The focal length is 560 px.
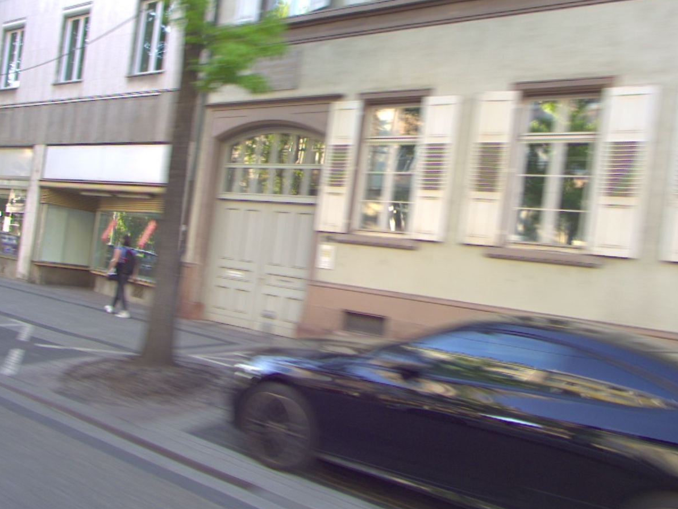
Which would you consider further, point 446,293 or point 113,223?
point 113,223

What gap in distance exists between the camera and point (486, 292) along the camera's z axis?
28.9ft

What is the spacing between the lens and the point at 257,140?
540 inches

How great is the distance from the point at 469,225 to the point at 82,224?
42.1 feet

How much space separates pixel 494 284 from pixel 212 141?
274 inches

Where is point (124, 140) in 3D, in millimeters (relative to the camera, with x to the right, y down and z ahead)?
(-5284, -2704, 14003)

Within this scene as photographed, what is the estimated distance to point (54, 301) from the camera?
43.0 ft

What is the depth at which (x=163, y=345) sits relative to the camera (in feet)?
21.4

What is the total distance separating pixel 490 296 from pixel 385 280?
1883 mm

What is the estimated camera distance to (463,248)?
9.08 m

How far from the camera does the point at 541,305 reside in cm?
834

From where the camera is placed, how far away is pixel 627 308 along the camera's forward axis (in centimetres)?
773

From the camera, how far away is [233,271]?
12217 mm

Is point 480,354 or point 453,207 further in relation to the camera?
point 453,207

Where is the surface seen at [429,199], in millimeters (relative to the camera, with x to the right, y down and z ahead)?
(1530, -886, 9432)

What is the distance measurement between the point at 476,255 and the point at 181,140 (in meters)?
4.84

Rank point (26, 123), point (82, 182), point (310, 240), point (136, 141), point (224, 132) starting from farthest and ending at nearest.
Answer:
point (26, 123)
point (82, 182)
point (136, 141)
point (224, 132)
point (310, 240)

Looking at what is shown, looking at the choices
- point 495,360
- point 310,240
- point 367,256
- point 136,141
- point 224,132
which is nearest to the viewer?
point 495,360

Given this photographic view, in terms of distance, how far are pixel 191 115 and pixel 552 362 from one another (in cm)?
486

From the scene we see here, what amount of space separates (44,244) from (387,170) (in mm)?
11003

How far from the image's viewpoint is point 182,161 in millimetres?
6618

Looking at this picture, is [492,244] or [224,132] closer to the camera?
[492,244]

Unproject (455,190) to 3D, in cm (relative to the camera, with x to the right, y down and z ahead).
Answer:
(192, -100, 925)
